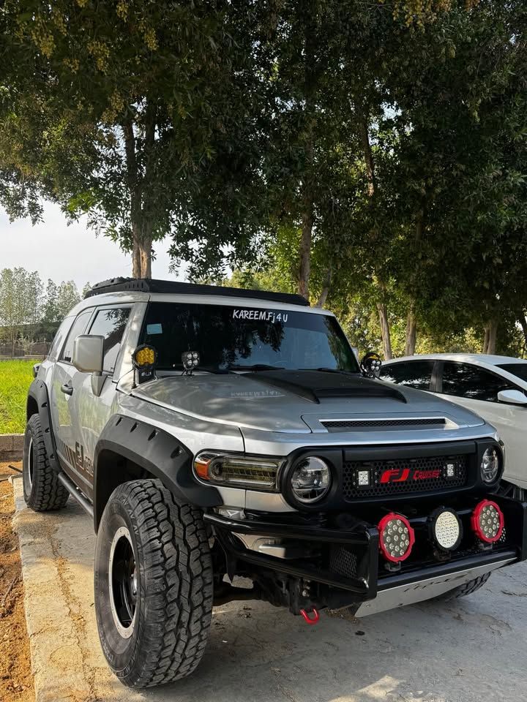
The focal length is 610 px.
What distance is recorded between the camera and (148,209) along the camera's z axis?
8797 mm

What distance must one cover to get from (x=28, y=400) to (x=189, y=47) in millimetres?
4087

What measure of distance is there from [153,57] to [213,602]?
5635mm

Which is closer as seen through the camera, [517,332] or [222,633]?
[222,633]

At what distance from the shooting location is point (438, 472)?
299 cm

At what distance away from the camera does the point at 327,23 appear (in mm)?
9398

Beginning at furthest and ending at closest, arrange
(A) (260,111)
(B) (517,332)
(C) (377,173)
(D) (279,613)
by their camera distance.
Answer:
(B) (517,332), (C) (377,173), (A) (260,111), (D) (279,613)

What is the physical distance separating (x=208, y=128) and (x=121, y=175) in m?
2.19

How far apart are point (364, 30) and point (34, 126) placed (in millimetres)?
5406

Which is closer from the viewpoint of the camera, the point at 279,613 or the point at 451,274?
the point at 279,613

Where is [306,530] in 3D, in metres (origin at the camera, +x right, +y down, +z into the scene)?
(0.17, 0.73, 2.51)

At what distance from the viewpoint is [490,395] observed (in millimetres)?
6598

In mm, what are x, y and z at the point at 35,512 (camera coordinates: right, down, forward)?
(-2151, 1523, 5789)

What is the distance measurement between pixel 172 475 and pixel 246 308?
1.65m

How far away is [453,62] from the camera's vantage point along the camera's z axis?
10758 mm

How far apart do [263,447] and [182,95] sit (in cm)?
548

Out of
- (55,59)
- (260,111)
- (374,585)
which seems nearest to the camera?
(374,585)

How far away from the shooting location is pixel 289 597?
2.66 meters

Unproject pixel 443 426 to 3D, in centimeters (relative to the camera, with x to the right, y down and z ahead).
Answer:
(92, 39, 313)

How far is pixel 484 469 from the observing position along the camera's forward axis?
319cm

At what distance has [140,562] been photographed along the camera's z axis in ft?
8.94

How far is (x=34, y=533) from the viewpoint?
5.17 metres
